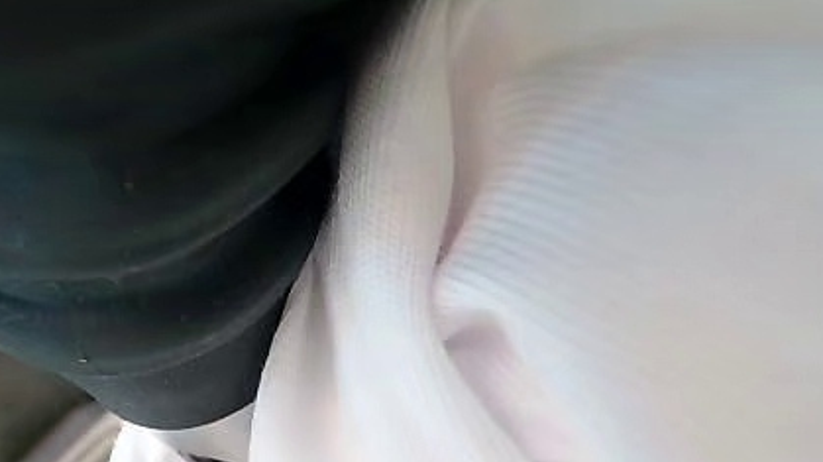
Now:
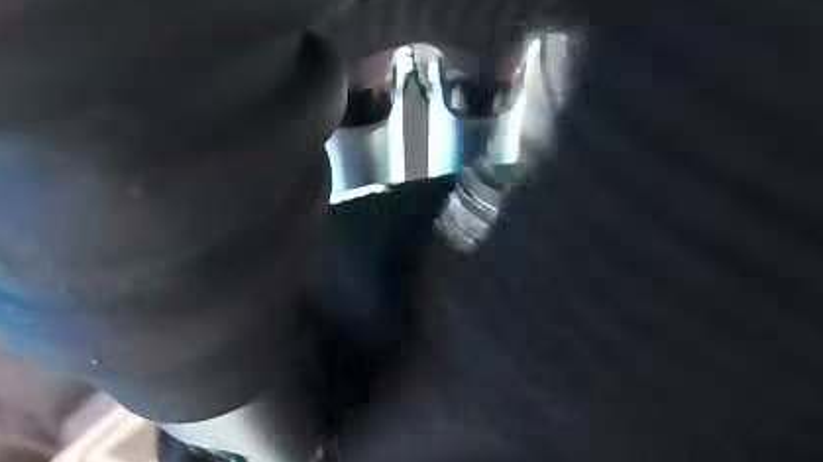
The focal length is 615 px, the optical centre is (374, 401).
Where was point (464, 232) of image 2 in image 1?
moved
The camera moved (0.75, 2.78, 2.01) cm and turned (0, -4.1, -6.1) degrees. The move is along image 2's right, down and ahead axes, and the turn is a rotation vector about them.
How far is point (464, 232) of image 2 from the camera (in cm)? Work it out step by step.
Match in image 1: it moved, so can't triangulate
Estimated depth ~ 7.4 cm
